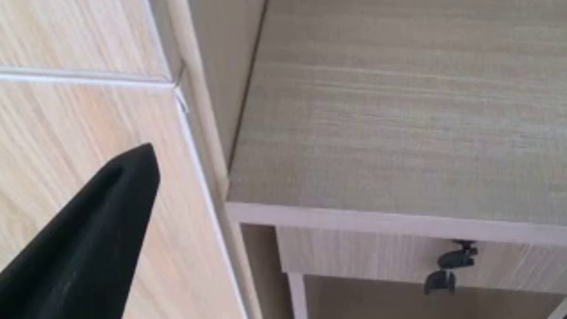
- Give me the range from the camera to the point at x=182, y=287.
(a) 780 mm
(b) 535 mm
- (b) 535 mm
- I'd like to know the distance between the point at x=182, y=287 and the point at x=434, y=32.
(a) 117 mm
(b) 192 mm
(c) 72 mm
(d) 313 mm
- (d) 313 mm
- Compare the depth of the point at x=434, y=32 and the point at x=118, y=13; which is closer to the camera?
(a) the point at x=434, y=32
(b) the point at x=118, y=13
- (b) the point at x=118, y=13
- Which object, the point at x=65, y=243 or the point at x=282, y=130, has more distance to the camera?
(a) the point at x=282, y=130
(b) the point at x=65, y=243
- (a) the point at x=282, y=130
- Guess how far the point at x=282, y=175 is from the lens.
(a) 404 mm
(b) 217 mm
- (a) 404 mm
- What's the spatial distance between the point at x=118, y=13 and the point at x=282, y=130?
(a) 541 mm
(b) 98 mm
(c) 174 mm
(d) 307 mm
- (c) 174 mm
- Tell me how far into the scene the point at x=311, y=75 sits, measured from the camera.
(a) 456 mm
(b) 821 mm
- (a) 456 mm
